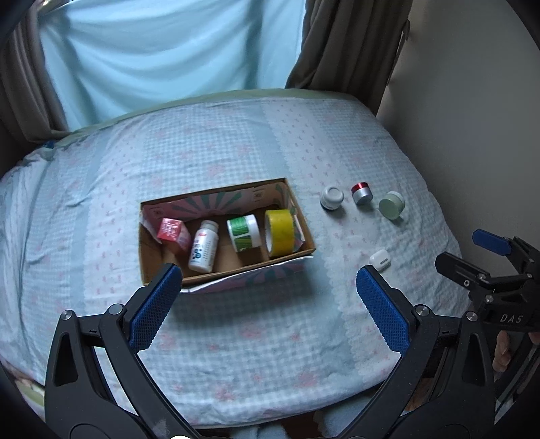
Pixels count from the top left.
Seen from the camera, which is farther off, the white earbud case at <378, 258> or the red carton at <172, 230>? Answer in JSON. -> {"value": "white earbud case"}
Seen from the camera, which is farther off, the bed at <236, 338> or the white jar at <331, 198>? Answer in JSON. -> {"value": "white jar"}
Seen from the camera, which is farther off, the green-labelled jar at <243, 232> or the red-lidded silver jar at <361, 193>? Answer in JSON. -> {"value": "red-lidded silver jar"}
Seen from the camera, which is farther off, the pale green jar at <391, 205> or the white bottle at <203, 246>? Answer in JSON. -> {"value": "pale green jar"}
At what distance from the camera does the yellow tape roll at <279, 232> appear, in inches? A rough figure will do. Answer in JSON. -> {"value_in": 15}
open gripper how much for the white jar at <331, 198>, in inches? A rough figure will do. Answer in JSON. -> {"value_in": 2}
